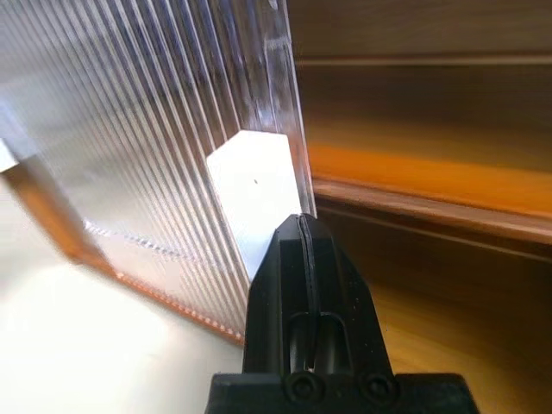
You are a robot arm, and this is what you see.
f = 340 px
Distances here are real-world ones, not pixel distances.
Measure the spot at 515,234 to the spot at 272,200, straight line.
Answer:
0.218 meters
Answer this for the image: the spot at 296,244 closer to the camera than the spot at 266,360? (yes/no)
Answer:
no
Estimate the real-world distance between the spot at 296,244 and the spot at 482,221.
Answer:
0.218 meters
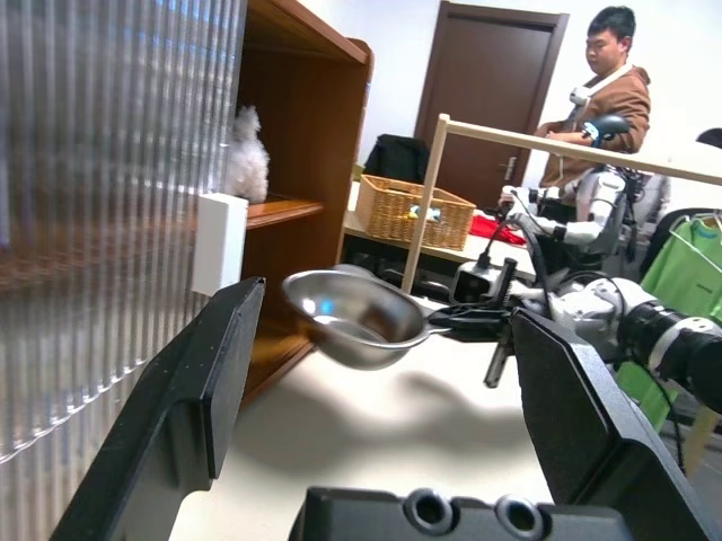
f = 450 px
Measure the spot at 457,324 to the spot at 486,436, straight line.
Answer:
0.117 meters
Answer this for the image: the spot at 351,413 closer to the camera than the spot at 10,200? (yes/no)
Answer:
no
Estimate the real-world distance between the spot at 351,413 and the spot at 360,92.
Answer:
0.308 meters
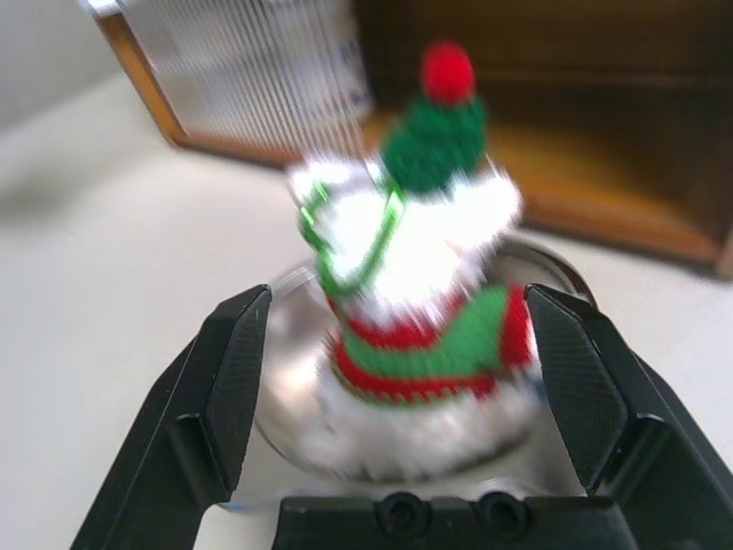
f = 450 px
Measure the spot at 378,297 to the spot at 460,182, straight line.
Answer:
0.046 meters
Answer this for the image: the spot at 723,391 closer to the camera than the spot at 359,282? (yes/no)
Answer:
no
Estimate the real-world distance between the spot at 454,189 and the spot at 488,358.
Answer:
0.059 meters
